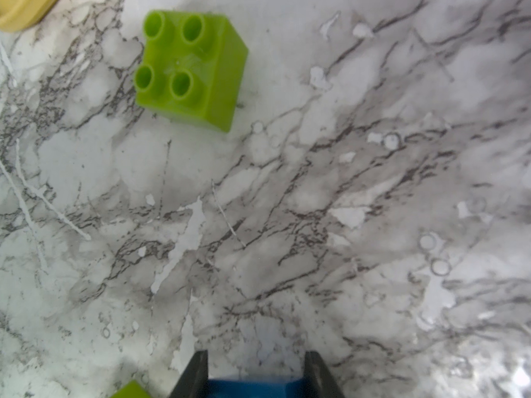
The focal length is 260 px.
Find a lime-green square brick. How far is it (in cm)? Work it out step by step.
Pixel: (191, 70)
Opposite edges: (143, 55), (241, 77)
Size in pixels = sqrt((241 - 143)^2 + (77 - 55)^2) = 100 px
True size ≈ 3.5 cm
Depth = focal length * true size / size in pixels = 260 * 3.5 / 100 = 9.1 cm
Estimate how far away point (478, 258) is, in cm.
7.5
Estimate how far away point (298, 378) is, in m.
0.093
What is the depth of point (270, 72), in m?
0.091
